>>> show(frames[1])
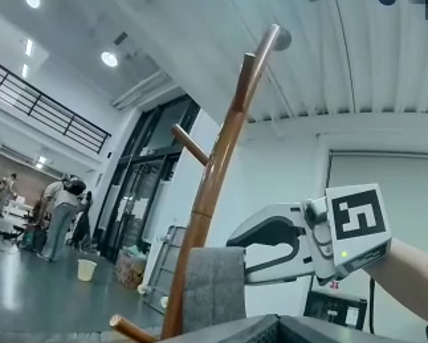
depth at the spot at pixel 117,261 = 309 cm.
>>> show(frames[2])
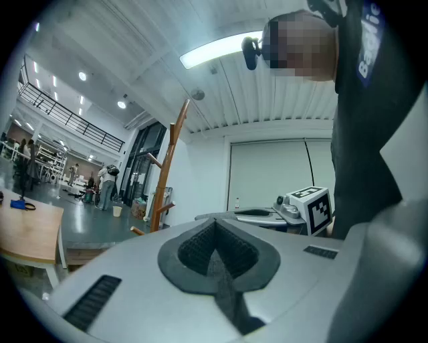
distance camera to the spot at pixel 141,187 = 329 cm.
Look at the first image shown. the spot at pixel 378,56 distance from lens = 122 cm.
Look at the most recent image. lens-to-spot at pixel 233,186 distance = 208 cm.
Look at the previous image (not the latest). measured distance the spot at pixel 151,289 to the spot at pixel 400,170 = 326 cm.
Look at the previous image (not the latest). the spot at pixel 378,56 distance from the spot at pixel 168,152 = 363 cm.
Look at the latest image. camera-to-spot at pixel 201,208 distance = 202 cm.
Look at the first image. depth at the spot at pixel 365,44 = 121 cm.
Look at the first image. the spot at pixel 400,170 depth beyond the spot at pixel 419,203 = 26 cm.
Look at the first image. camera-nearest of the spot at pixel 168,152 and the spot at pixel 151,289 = The spot at pixel 151,289.
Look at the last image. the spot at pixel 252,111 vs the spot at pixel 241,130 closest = The spot at pixel 252,111.
